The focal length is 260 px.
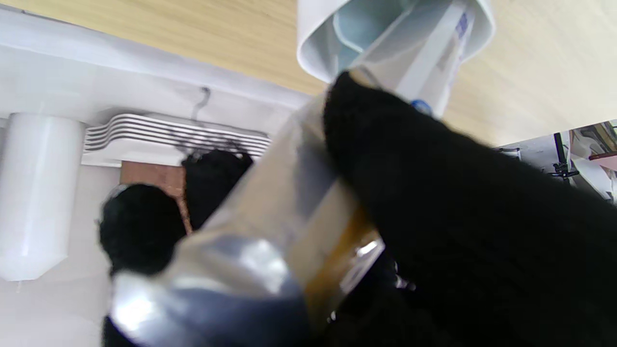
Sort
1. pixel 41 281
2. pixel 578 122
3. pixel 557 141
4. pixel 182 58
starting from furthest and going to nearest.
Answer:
1. pixel 557 141
2. pixel 578 122
3. pixel 182 58
4. pixel 41 281

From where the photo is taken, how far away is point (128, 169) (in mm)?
318

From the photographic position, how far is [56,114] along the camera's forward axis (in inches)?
11.45

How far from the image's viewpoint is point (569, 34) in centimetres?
29.8

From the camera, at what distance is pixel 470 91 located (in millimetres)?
424

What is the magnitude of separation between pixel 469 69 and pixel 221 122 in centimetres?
35.7

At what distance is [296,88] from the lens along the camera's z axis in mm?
414

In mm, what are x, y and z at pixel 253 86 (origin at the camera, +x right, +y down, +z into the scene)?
(-71, -135, 393)

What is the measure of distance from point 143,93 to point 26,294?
0.25 meters

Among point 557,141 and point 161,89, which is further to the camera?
point 557,141

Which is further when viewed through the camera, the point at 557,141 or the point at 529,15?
the point at 557,141

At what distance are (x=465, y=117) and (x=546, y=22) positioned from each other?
0.26 m

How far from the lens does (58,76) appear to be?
298 millimetres

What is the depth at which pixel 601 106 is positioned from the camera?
18.81 inches

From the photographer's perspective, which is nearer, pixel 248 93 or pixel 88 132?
pixel 88 132

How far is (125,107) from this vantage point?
32.4cm

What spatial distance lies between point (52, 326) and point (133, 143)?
203 mm

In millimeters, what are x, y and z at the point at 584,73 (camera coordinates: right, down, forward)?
(415, -151, 376)

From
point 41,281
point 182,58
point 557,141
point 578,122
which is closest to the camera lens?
point 41,281

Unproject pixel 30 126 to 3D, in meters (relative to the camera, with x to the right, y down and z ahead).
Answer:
(-0.290, -0.055, 0.277)

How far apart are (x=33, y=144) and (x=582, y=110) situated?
848 mm

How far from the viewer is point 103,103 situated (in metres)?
0.31

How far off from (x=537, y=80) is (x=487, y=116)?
0.434 ft
